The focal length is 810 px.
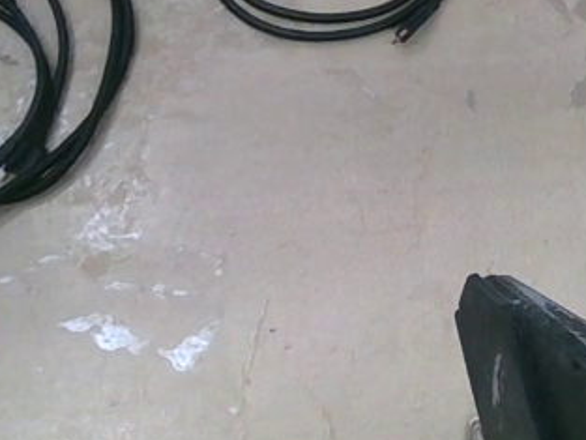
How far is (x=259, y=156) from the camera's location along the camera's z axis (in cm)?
41.2

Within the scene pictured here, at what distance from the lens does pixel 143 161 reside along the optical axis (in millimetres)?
410

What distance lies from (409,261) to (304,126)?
0.087 m

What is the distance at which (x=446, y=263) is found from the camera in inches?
15.66

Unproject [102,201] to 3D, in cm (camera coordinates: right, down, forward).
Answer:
(-9.6, -1.0, 40.4)

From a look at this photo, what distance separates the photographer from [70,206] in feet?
1.324

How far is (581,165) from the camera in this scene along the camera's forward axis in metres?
0.411

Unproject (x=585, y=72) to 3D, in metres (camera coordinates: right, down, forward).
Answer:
(0.156, -0.079, 0.426)

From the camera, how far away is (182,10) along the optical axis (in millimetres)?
434

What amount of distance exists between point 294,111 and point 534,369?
31.5cm

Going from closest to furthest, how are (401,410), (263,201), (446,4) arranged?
1. (401,410)
2. (263,201)
3. (446,4)

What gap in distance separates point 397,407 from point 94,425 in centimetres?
14.0

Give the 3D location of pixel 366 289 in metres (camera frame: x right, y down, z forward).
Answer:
(0.035, 0.033, 0.394)

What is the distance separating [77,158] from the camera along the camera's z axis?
0.405 m

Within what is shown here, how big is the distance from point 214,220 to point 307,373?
0.087 meters

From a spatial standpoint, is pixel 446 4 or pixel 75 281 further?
pixel 446 4

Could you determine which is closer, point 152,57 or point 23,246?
point 23,246

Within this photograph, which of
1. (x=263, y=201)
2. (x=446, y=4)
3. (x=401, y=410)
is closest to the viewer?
(x=401, y=410)

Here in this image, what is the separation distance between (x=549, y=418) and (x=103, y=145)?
0.338 m

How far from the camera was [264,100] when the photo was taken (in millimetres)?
420

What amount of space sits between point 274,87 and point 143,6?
0.287 feet

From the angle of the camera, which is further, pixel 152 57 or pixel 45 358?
pixel 152 57

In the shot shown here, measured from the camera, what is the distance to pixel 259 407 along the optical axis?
0.379 metres
